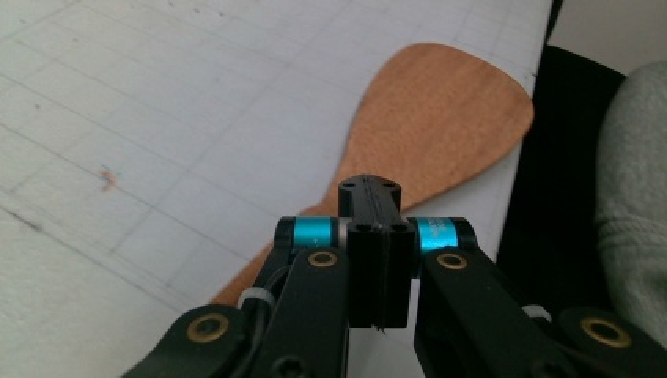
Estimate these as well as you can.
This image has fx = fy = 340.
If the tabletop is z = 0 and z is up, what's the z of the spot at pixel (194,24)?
0.0 inches
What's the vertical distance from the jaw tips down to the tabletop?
0.8 inches
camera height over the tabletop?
4.6 inches
